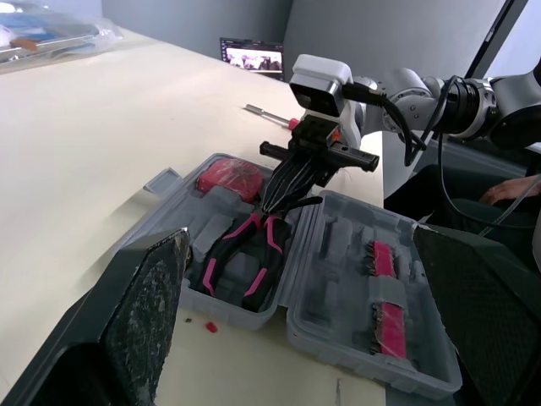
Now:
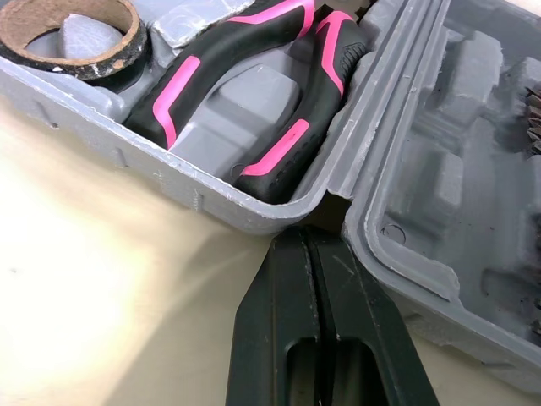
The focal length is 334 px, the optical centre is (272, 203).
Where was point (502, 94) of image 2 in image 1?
[356, 247]
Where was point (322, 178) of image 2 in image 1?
[275, 299]
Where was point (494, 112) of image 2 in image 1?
[352, 257]
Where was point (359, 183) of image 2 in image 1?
[290, 298]
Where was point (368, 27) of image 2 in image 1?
[286, 225]
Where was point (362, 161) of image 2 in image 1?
[290, 289]
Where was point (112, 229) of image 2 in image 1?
[191, 335]
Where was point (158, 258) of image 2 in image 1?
[212, 344]
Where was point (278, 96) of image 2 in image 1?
[250, 266]
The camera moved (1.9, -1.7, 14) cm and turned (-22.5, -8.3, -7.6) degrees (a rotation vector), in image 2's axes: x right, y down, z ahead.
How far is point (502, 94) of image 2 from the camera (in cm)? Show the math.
Match in image 1: (356, 247)
Lens distortion: small
Without the rotation = (356, 247) rotated by (22.5, 8.3, 7.6) degrees = (414, 128)
Parallax in x = 414 - 502 = -88 px
Pixels from centre = 414 - 272 = 142 px
Depth = (focal length * move right - pixels from centre * move ahead) / parallax = (334 * 1.9 - 142 * 14) / (-88) = (634.6 - 1988) / (-88) = -1353.4 / (-88) = 15.4 cm
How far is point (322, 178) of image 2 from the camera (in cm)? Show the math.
Match in image 1: (275, 299)
Lens distortion: small
Without the rotation = (275, 299) rotated by (22.5, 8.3, 7.6) degrees = (320, 168)
Parallax in y = 168 - 178 = -10 px
Pixels from centre = 168 - 203 = -35 px
Depth = (focal length * move down - pixels from centre * move ahead) / parallax = (334 * (-1.7) - (-35) * 14) / (-10) = (-567.8 - (-490)) / (-10) = -77.8 / (-10) = 7.8 cm
